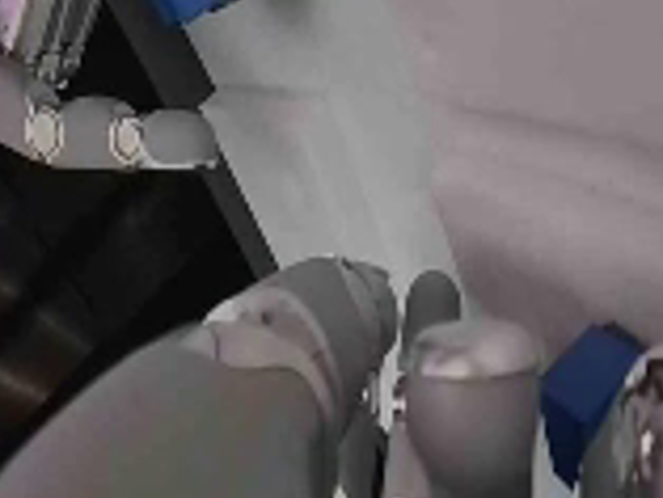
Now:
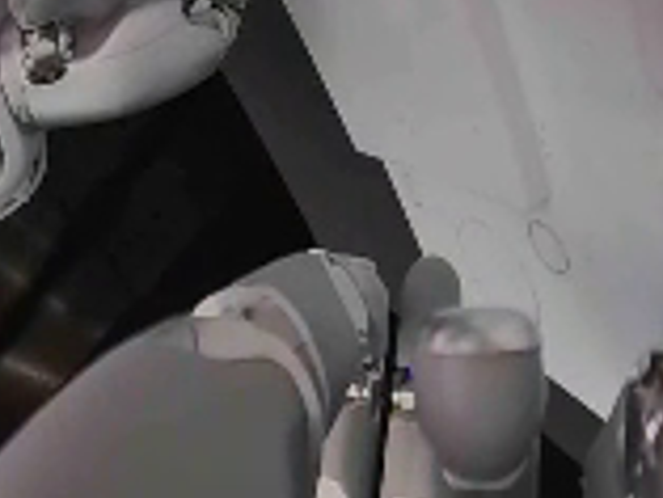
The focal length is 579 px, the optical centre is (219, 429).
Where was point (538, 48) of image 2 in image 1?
[410, 266]
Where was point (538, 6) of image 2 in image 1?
[407, 235]
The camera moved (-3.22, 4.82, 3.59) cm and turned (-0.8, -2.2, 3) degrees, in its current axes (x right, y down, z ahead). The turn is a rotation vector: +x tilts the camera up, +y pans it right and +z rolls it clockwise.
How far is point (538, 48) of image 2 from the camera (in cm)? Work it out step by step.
Same point in image 1: (410, 266)
Lens distortion: too large to triangulate
Depth by eye ≈ 15.9 cm
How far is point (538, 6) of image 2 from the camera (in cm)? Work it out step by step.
Same point in image 1: (407, 235)
Lens distortion: too large to triangulate
Depth by eye ≈ 14.7 cm
